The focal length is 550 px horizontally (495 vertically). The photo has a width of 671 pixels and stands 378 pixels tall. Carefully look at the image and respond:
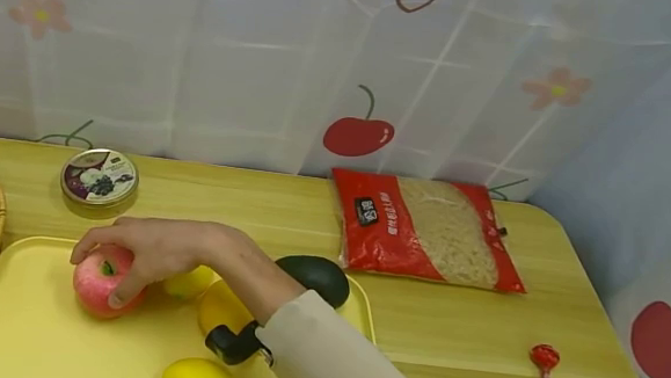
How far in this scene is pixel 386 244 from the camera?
2.382 ft

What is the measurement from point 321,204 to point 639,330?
38.3 centimetres

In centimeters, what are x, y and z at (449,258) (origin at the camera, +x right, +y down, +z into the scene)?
(13.3, 9.0, 74.7)

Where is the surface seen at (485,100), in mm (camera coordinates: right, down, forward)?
(182, -123, 737)

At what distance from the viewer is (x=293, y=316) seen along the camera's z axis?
18.16 inches

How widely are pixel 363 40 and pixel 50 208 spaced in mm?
454

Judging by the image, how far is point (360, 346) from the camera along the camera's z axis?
45.9 centimetres

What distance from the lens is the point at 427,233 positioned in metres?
0.757

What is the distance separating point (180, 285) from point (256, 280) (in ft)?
0.470

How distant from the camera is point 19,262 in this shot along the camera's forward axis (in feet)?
1.935

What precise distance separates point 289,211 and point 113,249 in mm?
254

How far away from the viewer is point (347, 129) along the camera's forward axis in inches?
29.99

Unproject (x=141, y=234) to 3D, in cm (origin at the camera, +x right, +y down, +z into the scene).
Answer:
(-18.3, 5.1, 51.7)

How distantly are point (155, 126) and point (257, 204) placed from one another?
0.180m

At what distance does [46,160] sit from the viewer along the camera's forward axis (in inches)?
27.37

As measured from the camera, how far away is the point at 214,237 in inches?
19.75

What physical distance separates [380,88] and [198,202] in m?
0.283

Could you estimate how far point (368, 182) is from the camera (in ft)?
2.557
